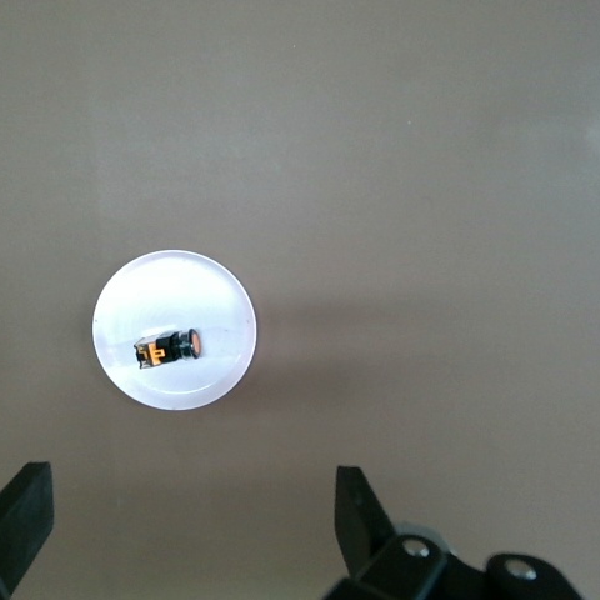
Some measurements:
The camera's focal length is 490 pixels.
**Question:** How far is the plate located at (x=170, y=290) from where the fingertips are? Use centimetres.
**Answer:** roughly 40.4 centimeters

